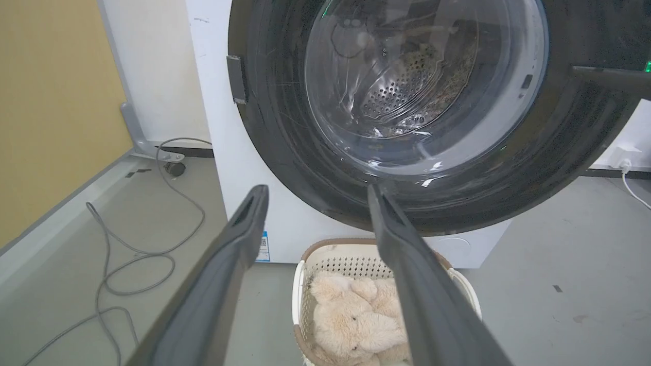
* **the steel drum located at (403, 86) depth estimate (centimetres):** 42.7
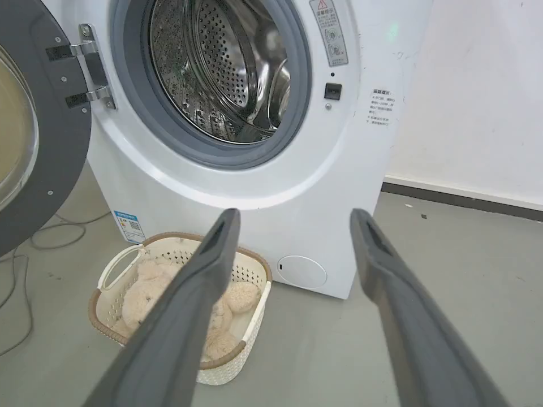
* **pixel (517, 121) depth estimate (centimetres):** 73.3
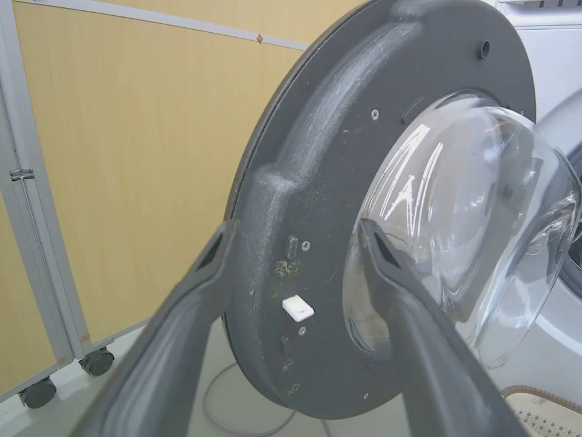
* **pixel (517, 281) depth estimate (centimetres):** 29.2
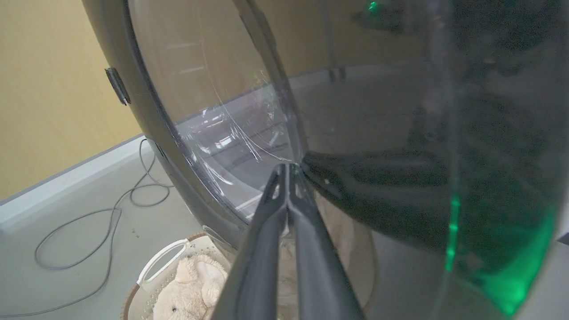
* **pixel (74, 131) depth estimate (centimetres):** 81.4
